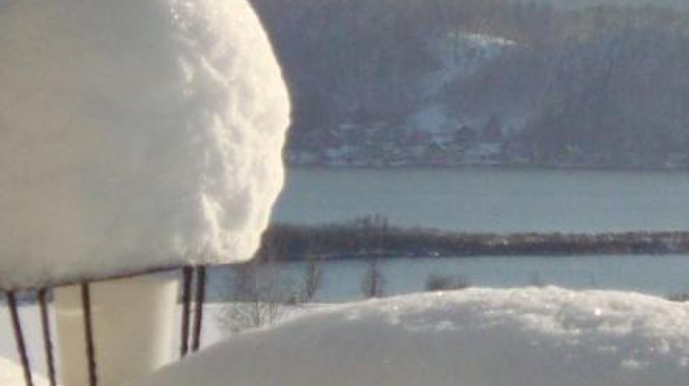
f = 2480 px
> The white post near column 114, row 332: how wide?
14 cm
